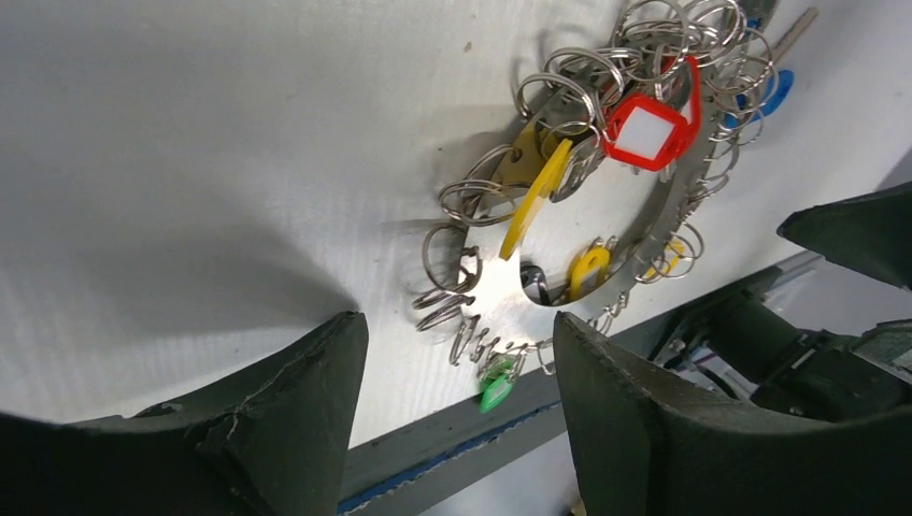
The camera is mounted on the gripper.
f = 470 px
Compared with the jaws, the yellow tag at (549, 177) is off to the right.
Depth-wise, along the approach, the yellow tag at (549, 177) lies in front of the fingers by 0.029 meters.
